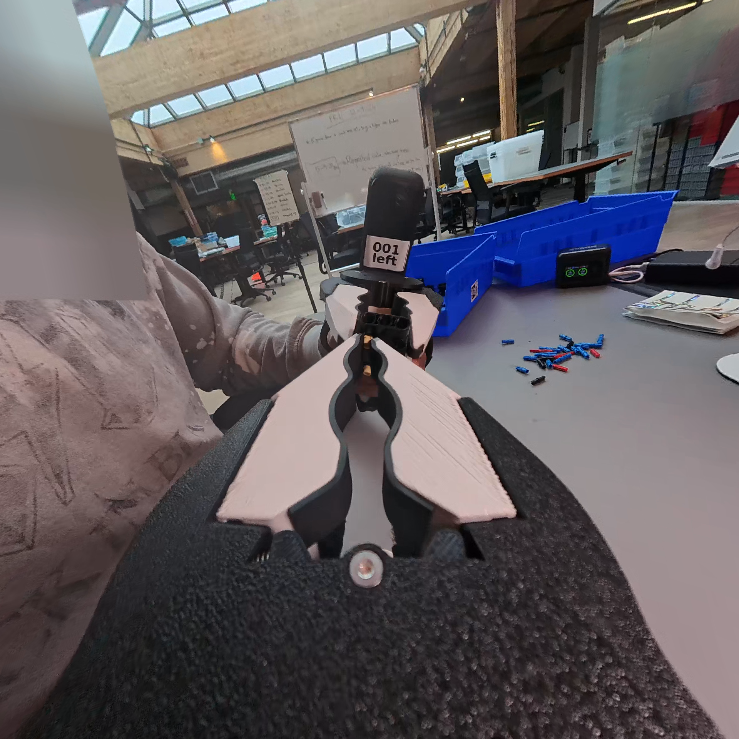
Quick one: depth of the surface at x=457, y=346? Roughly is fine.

roughly 46 cm

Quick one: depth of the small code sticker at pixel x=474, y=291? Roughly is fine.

roughly 56 cm

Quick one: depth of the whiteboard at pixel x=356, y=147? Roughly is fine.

roughly 218 cm

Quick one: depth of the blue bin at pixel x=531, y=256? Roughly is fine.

roughly 57 cm

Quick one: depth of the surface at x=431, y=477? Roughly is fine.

roughly 7 cm

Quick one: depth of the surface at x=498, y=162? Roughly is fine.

roughly 393 cm

